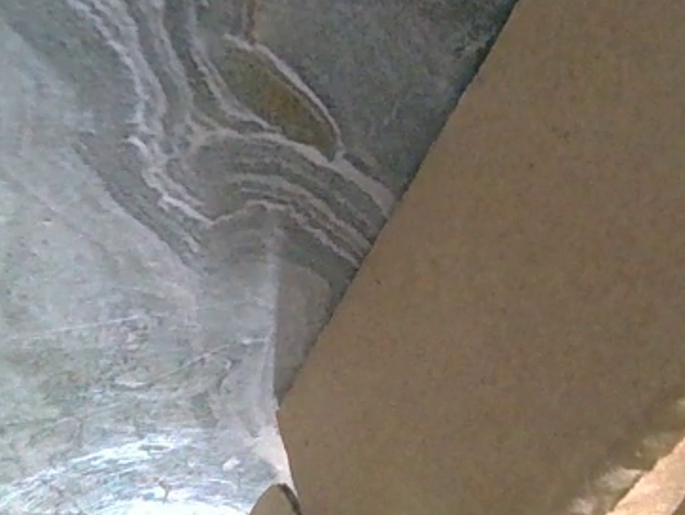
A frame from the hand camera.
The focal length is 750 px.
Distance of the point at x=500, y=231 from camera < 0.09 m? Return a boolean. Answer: True
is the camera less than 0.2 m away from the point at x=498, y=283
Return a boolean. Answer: True
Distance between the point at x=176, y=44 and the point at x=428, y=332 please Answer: The actual distance between the point at x=176, y=44 and the point at x=428, y=332 is close to 0.036 m.
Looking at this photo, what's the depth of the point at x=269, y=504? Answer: From the lens, the point at x=269, y=504 is about 0.099 m away.
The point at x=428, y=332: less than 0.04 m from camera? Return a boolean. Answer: False
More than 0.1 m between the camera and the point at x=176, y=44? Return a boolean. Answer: False
